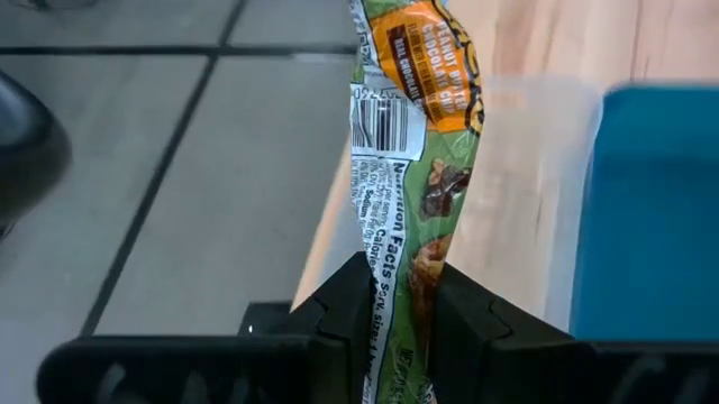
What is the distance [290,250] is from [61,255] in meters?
1.306

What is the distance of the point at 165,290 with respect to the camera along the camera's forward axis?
1.530 metres

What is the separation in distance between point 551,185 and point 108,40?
9.948ft

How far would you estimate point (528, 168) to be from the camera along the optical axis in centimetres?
27.4

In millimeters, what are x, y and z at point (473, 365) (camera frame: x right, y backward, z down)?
(19, -61, 27)

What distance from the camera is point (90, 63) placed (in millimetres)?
2391

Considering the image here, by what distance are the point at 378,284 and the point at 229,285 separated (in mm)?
1486

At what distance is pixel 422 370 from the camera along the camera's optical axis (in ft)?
0.289

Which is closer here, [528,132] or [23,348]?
[528,132]

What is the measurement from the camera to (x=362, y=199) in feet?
0.296

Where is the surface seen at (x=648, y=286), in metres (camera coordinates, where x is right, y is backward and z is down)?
(0.182, -0.228, 0.052)

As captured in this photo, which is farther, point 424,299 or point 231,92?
point 231,92

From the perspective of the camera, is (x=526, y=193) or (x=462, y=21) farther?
(x=462, y=21)

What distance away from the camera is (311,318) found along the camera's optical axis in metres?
0.066

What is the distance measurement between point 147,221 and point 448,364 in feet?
6.322

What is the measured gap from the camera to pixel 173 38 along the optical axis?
2.173 m

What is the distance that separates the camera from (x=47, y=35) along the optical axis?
2.720m

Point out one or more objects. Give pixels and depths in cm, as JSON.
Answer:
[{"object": "glossy crinkled foil bar wrapper", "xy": [410, 168], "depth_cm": 8.5}]
